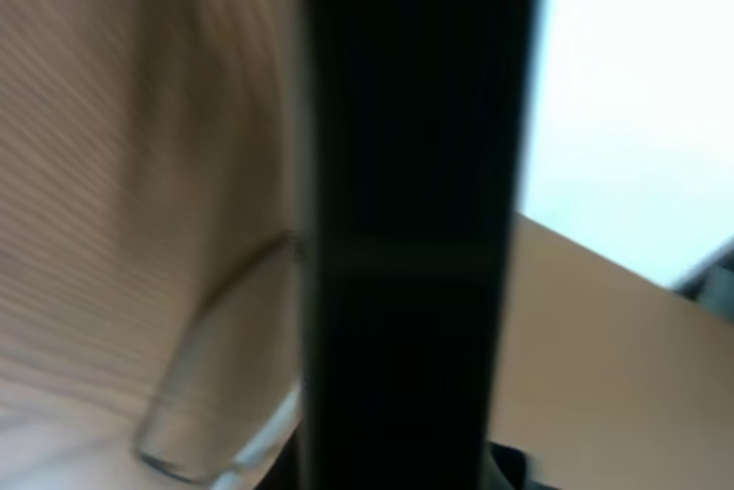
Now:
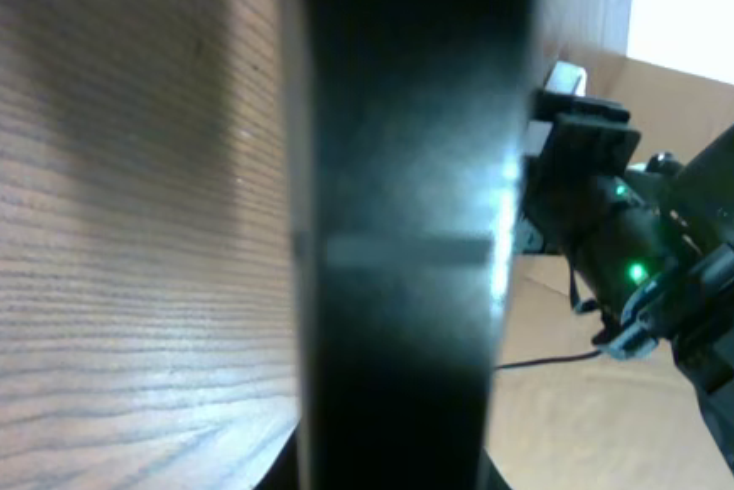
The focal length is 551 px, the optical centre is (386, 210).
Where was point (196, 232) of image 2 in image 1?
[67, 213]
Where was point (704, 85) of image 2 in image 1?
[548, 231]
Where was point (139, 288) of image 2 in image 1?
[4, 244]
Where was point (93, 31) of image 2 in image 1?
[37, 33]
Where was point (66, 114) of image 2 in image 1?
out of view
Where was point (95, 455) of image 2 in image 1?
out of view
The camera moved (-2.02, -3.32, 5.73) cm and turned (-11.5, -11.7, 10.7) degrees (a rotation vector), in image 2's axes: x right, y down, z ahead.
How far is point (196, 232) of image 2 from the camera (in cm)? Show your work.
Same point in image 1: (67, 213)
Lens distortion: small
Without the rotation = (67, 213) rotated by (11.5, 11.7, -10.7) degrees = (196, 151)
Disparity in y = 151 - 232 = -81 px
Pixels from centre = 151 - 210 = -59 px
Depth = (focal length * move down - pixels from centre * move ahead) / disparity = (551 * (-3.32) - (-59) * 5.73) / (-81) = (-1829.32 - (-338.07)) / (-81) = -1491.25 / (-81) = 18.4 cm
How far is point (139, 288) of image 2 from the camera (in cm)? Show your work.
Same point in image 1: (4, 244)
Lens distortion: small
Without the rotation = (4, 244) rotated by (11.5, 11.7, -10.7) degrees = (154, 189)
Disparity in y = 189 - 288 = -99 px
Pixels from centre = 189 - 210 = -21 px
Depth = (focal length * move down - pixels from centre * move ahead) / disparity = (551 * (-3.32) - (-21) * 5.73) / (-99) = (-1829.32 - (-120.33)) / (-99) = -1708.99 / (-99) = 17.3 cm
